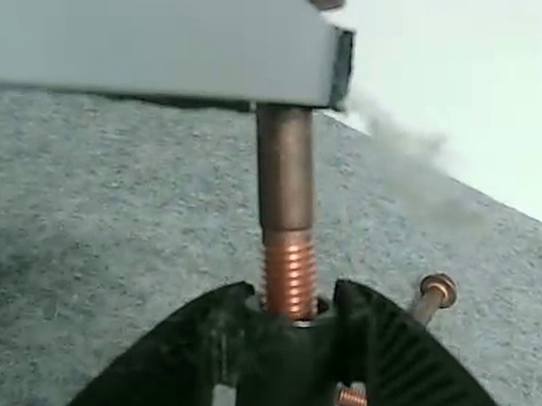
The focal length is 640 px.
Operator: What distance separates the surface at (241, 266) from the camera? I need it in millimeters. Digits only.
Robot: 366
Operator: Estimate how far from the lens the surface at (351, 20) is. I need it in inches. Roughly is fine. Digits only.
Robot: 19
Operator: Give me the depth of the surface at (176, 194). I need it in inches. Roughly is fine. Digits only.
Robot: 16
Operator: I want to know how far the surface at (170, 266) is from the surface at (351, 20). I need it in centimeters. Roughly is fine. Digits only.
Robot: 25
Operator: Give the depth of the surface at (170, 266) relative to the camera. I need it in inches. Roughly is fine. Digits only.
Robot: 14
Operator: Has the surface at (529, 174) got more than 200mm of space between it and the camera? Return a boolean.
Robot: True
